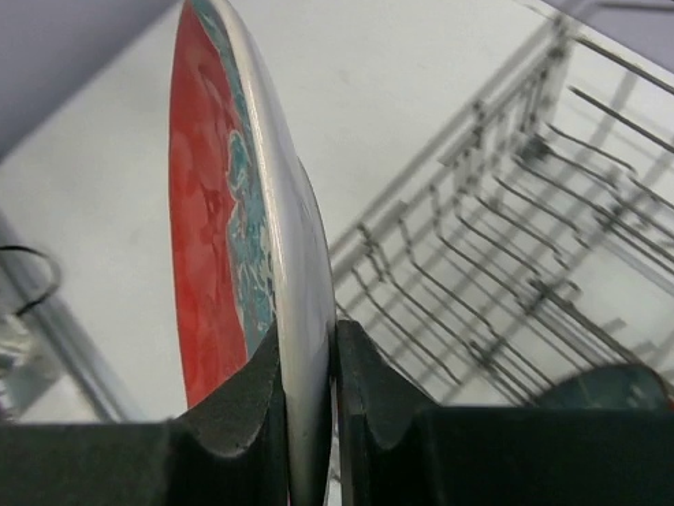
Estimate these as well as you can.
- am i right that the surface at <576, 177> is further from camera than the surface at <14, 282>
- No.
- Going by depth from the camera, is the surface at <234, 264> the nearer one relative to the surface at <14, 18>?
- Yes.
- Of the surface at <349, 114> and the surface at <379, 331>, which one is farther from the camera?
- The surface at <349, 114>.
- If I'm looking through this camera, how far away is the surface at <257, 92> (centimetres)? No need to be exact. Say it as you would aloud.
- Thirteen centimetres.
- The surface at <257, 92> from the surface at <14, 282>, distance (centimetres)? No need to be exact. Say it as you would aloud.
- Sixty-seven centimetres.
